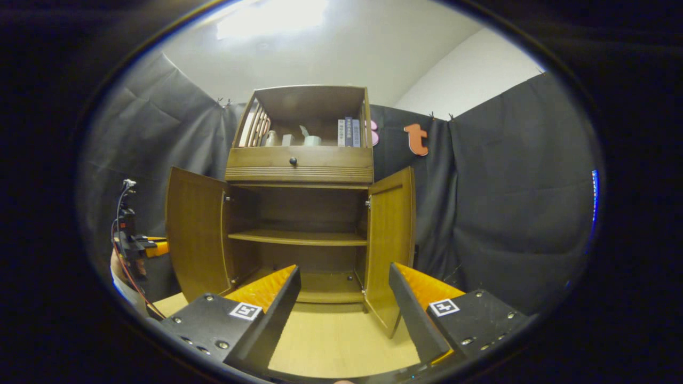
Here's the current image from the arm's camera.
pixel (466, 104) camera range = 102.9 centimetres
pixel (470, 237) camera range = 84.4 centimetres
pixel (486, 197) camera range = 78.5 centimetres
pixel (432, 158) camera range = 107.2 centimetres
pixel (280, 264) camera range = 83.0 centimetres
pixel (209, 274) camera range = 37.3 centimetres
